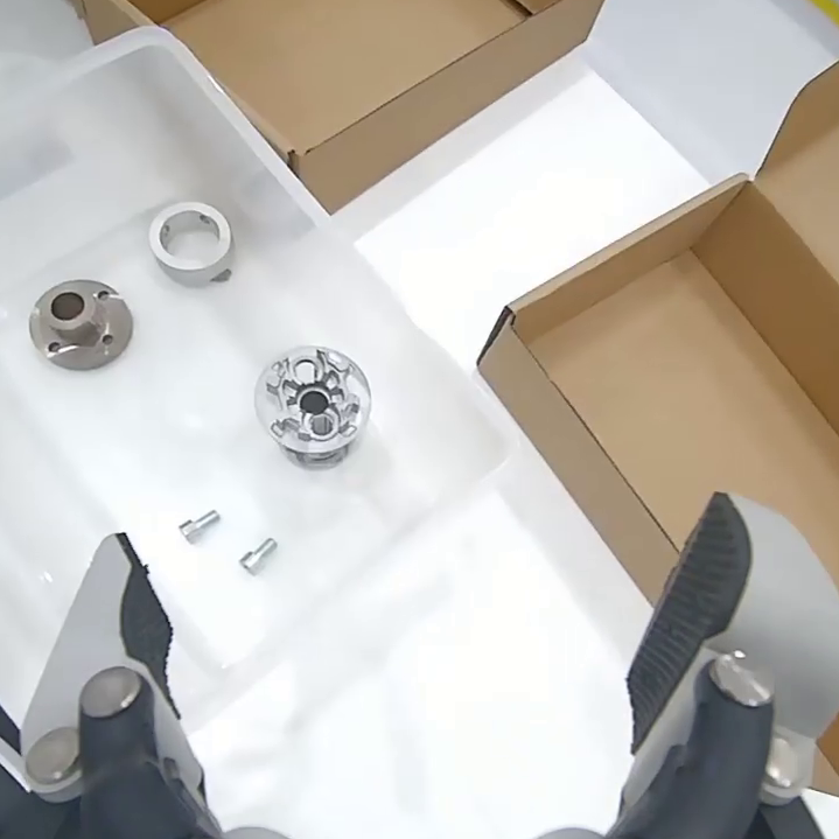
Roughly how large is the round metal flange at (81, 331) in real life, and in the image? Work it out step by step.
True size ≈ 5.0 cm
Edge pixels: (81, 280), (81, 369)
Apparent size = 369 − 280 = 89 px
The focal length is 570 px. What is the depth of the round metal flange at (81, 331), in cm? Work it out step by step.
Depth = focal length × true size / apparent size = 570 × 5.0 / 89 = 32.0 cm
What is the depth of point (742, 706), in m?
0.072
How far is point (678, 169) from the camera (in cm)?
43.6
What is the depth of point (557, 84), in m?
0.436
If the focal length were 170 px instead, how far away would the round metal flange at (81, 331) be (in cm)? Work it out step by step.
Depth = focal length × true size / apparent size = 170 × 5.0 / 89 = 9.6 cm
